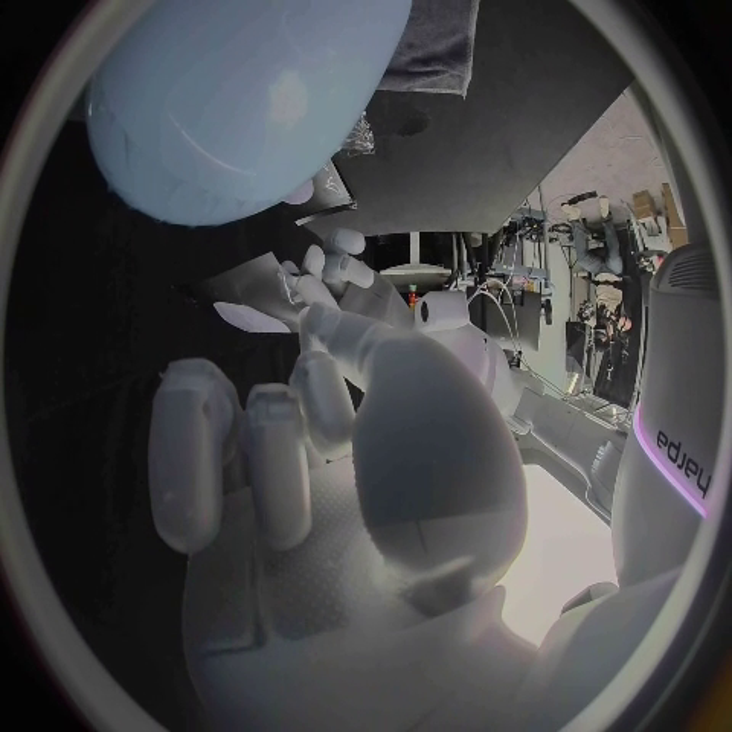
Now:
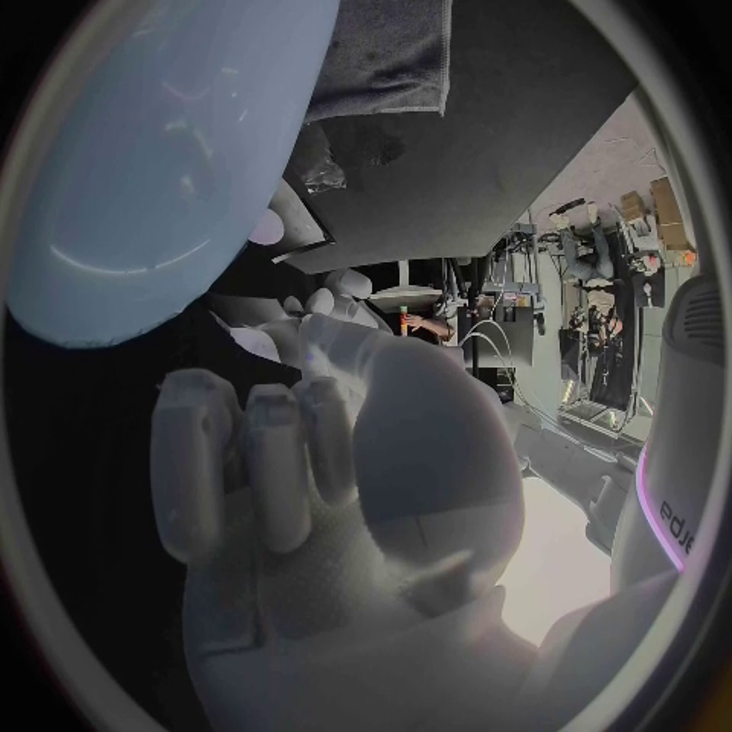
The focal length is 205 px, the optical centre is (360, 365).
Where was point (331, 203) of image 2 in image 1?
[359, 168]
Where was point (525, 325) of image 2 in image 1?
[532, 311]
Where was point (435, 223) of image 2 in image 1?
[451, 195]
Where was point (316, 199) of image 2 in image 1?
[345, 162]
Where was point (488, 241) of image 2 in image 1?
[499, 218]
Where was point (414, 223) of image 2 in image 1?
[431, 194]
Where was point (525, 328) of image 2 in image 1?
[532, 314]
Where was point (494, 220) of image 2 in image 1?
[505, 196]
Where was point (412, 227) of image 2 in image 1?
[429, 198]
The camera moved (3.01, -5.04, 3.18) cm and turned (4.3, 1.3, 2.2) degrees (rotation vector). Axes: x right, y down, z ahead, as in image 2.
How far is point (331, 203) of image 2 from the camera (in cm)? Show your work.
Match in image 1: (359, 168)
Lens distortion: too large to triangulate
Depth by eye ~ 32.8 cm
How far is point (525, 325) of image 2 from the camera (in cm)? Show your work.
Match in image 1: (532, 311)
Lens distortion: too large to triangulate
Depth by eye ~ 112.3 cm
